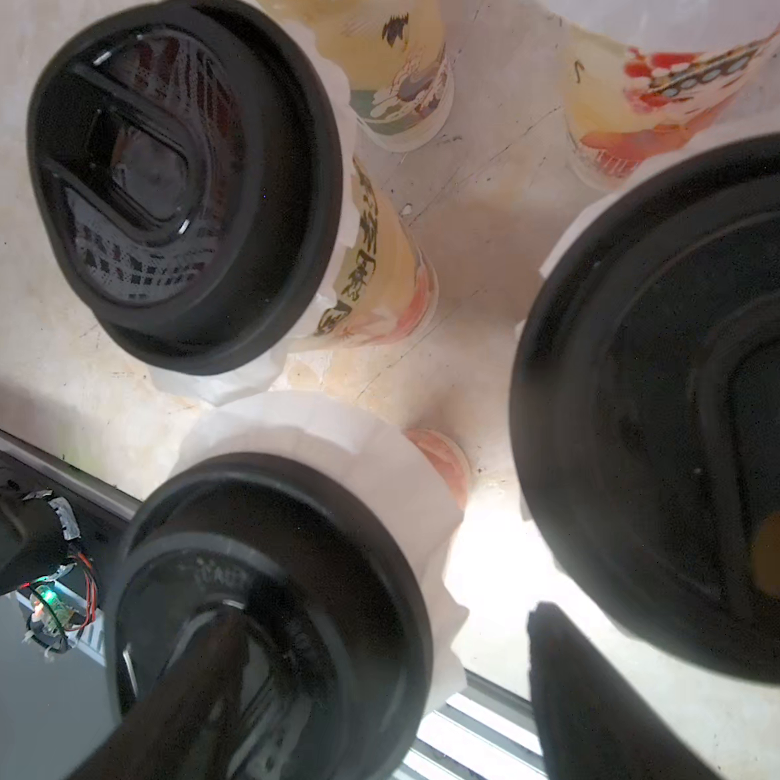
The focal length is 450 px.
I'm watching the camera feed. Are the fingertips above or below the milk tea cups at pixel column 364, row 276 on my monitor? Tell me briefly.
In the photo, the fingertips are below the milk tea cups at pixel column 364, row 276.
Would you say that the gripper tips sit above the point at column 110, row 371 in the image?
No.
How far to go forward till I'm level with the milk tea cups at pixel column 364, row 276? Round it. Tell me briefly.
Roughly 9 cm.
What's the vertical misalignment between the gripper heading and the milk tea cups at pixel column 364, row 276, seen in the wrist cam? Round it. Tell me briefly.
5 cm up in the wrist view.
